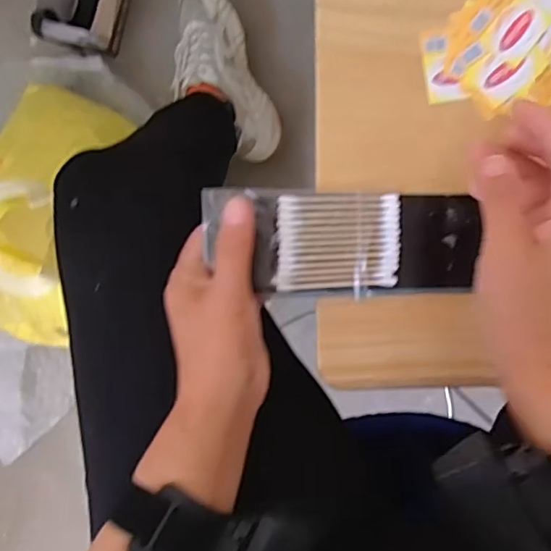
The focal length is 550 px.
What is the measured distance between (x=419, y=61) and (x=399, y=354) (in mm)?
175

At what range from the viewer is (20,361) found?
0.87m

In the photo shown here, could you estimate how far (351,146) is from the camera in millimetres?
326

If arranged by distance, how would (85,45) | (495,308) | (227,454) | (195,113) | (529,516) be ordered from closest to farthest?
(529,516) < (495,308) < (227,454) < (195,113) < (85,45)

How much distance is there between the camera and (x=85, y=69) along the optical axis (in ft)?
2.68

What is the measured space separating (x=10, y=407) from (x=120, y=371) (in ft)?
1.78

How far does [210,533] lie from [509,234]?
21.3 cm

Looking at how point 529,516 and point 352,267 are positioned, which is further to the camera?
point 352,267

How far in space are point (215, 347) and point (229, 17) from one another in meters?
0.61

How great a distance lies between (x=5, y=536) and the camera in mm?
885

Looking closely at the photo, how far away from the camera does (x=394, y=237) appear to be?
326 mm

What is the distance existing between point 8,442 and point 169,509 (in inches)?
27.83

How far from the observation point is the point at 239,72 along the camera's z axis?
768mm

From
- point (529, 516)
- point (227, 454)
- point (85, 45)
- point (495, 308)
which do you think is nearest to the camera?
point (529, 516)

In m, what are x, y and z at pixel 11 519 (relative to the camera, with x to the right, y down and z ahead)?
(-0.398, 0.368, 0.886)

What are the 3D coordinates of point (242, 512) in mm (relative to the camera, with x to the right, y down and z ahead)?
(-17, 131, 315)

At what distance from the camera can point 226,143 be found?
717mm

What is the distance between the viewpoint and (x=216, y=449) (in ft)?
0.96

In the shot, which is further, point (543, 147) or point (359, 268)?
point (359, 268)

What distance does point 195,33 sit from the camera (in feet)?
2.47

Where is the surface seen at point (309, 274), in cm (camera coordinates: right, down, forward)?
(2.1, -0.1, 32.8)

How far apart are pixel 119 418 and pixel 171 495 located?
0.15 metres
